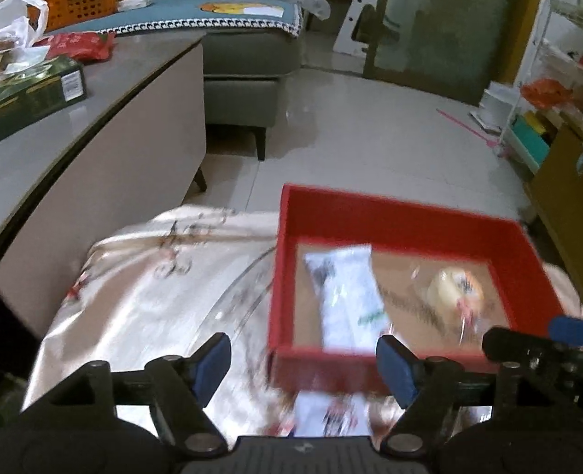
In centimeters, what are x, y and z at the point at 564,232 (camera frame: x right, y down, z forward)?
(67.5, -2.4, 65.2)

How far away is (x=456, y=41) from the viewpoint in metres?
1.449

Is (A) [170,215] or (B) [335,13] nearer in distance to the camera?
(A) [170,215]

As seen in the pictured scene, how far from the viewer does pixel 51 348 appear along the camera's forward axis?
0.225 m

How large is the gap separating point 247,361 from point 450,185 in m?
0.951

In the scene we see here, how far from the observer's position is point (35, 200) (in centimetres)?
22.9

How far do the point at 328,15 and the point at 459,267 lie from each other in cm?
113.4

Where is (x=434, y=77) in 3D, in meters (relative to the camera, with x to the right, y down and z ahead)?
(0.764, -0.883, 1.612)

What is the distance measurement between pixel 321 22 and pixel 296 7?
1813 millimetres

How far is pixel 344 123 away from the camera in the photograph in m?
1.207

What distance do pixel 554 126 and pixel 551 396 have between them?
122.6 cm

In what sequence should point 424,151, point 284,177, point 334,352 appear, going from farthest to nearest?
1. point 424,151
2. point 284,177
3. point 334,352

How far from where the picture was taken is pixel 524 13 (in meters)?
1.127

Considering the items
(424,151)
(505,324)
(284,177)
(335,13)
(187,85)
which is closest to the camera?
(505,324)

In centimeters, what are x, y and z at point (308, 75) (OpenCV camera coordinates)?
(8.1, -81.7, 159.4)

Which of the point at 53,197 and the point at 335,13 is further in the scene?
the point at 335,13

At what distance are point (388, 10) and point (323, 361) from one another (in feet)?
6.076

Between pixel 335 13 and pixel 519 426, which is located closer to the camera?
pixel 519 426

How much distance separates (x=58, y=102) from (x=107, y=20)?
24.76 inches

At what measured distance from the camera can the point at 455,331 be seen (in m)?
0.295

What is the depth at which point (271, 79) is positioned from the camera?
2.518 feet

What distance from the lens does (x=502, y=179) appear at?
1086 mm

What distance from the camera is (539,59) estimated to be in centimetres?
91.6
